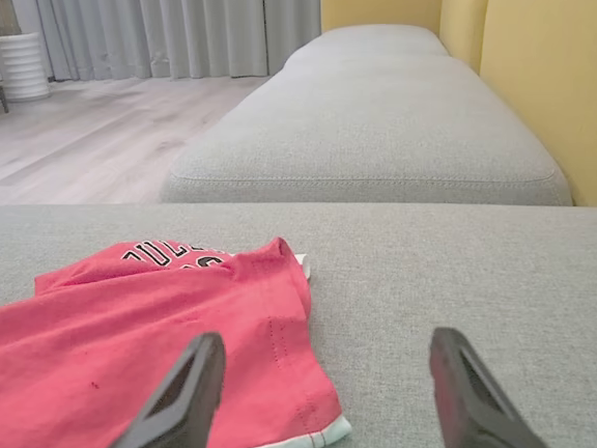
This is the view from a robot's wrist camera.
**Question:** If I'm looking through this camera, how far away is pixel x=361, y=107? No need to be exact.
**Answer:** about 88 centimeters

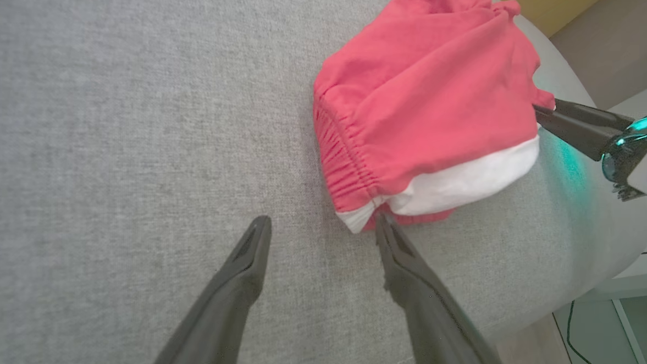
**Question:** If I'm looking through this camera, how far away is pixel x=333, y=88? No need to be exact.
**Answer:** about 12 centimeters

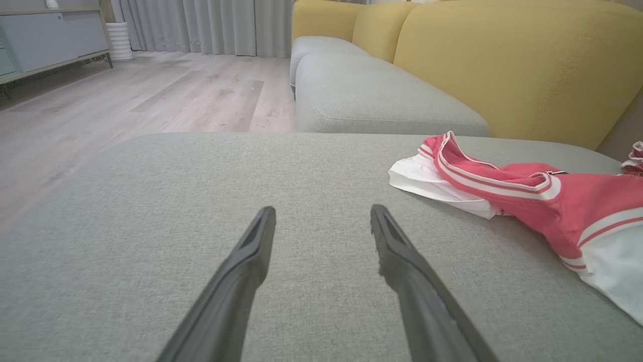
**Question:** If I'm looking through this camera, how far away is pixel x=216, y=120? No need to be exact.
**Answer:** about 143 centimeters

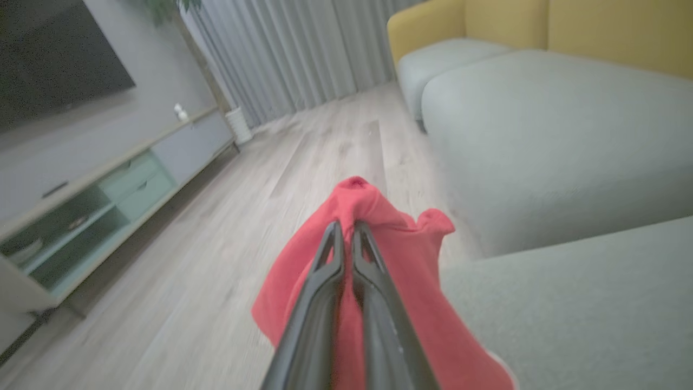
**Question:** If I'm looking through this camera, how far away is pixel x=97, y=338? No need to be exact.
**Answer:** about 108 centimeters

